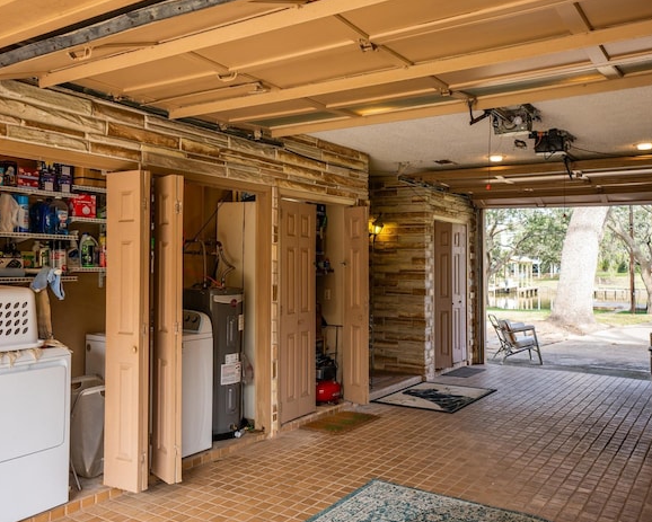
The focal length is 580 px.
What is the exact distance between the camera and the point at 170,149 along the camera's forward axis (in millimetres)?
4359

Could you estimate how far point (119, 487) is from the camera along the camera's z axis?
3950 millimetres

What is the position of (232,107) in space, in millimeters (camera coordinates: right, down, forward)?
(-641, -1058, 3984)

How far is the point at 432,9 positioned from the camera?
8.36ft

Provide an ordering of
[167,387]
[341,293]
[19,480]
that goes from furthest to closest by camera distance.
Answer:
[341,293] → [167,387] → [19,480]

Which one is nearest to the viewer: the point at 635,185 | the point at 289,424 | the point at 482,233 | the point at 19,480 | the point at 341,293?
the point at 19,480

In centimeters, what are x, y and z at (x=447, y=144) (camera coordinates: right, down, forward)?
(126, -121, 599)

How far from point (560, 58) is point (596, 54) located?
0.20 m

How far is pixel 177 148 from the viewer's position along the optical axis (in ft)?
14.5

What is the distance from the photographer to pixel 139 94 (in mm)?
3883

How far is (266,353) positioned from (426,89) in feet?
9.03

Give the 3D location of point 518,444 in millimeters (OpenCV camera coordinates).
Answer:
(1685, 1610, 5079)

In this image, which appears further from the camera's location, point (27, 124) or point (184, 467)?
point (184, 467)

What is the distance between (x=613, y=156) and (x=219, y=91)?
4731 mm

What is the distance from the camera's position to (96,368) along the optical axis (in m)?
4.79

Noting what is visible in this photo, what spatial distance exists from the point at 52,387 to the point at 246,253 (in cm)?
221

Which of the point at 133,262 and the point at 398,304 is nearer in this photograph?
the point at 133,262

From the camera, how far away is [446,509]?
3710 mm

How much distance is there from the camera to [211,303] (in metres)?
4.97

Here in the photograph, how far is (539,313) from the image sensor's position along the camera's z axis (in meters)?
20.2

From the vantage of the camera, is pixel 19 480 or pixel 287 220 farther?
pixel 287 220

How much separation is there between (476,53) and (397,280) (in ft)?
18.1

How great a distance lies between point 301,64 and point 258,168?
191 centimetres
